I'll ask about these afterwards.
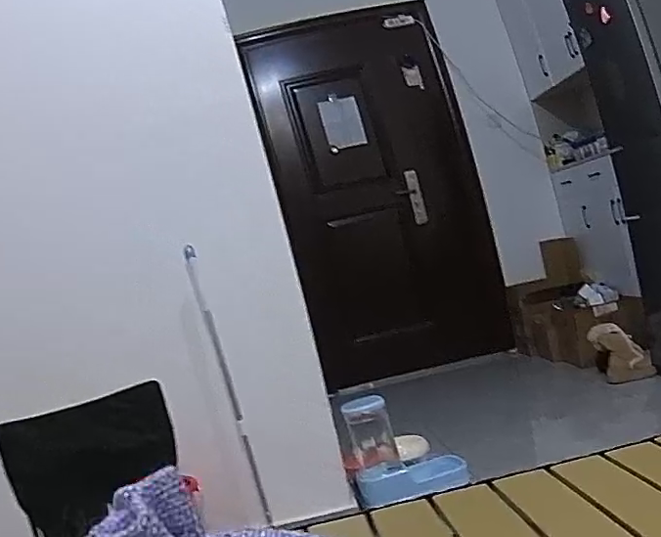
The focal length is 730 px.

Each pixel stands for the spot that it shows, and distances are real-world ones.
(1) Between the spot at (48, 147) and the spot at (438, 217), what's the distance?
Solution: 2.77 m
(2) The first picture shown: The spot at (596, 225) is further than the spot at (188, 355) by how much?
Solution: 1.99 m
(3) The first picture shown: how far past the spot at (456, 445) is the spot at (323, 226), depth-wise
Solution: 1.54 m
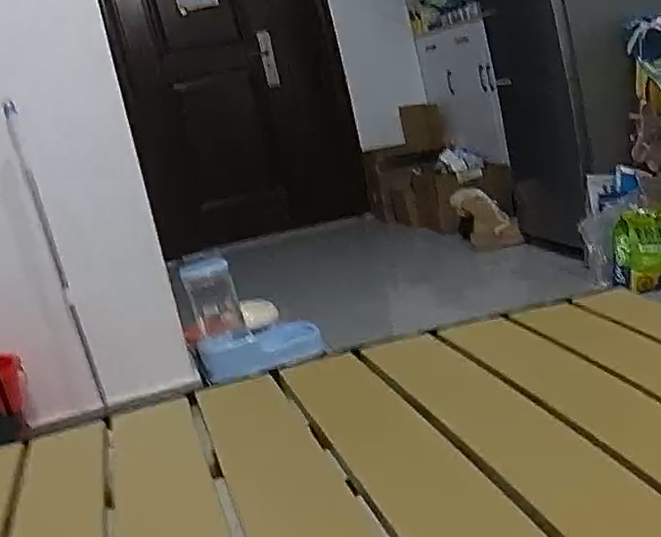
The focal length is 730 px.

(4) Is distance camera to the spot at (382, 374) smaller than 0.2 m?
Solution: No
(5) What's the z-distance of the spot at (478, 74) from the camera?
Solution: 3.53 m
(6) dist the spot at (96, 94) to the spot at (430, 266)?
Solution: 1.69 m
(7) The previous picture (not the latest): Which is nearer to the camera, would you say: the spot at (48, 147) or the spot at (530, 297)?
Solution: The spot at (48, 147)
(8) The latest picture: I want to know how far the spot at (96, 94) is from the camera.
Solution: 1.56 m
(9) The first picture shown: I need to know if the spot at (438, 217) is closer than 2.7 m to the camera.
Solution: No
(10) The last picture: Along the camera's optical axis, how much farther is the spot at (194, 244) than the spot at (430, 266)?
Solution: 1.03 m
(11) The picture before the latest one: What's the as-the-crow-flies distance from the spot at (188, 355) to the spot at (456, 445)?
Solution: 1.26 m
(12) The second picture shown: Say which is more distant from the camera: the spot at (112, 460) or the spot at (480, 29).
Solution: The spot at (480, 29)
